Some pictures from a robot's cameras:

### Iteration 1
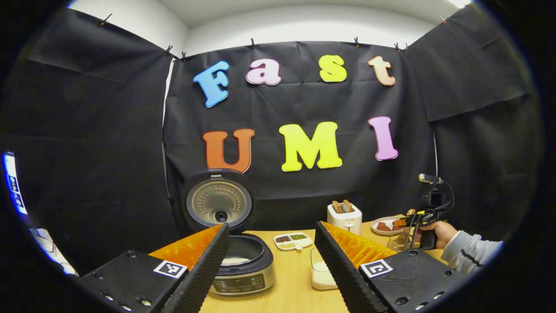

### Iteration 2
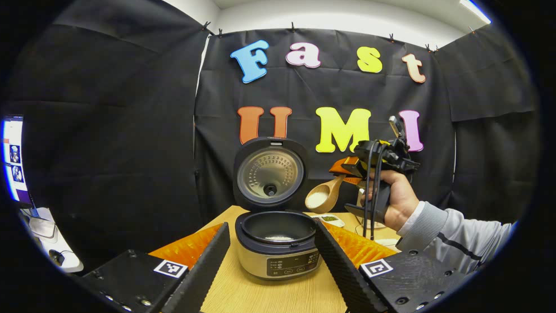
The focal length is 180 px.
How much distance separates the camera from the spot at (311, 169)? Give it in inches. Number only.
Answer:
37.1
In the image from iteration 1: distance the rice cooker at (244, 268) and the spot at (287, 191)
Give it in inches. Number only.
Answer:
24.5
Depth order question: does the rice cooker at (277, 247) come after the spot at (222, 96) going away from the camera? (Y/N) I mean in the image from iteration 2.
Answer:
N
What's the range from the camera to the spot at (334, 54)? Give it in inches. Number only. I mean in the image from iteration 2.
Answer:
35.4
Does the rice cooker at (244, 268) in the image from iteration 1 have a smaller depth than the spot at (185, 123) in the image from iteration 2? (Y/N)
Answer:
Y
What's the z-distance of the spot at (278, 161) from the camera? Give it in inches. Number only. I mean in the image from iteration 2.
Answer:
19.8
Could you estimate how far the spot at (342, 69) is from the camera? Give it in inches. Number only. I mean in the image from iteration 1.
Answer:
37.4
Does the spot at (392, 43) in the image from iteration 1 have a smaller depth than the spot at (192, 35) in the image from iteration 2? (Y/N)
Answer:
N
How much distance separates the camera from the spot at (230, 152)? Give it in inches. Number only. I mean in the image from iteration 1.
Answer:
37.3
